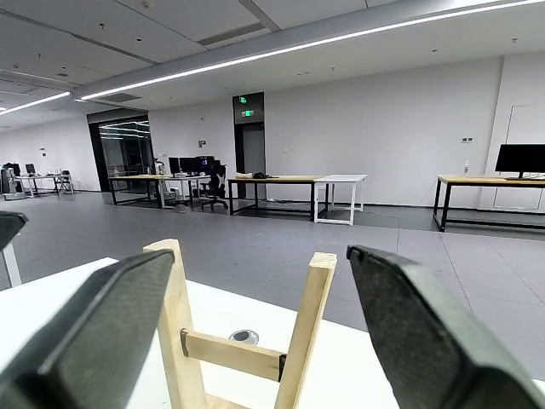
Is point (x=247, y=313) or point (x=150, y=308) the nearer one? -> Should be point (x=150, y=308).
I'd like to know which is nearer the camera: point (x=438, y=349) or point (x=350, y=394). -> It's point (x=438, y=349).
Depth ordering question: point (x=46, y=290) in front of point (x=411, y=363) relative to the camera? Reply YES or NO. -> NO
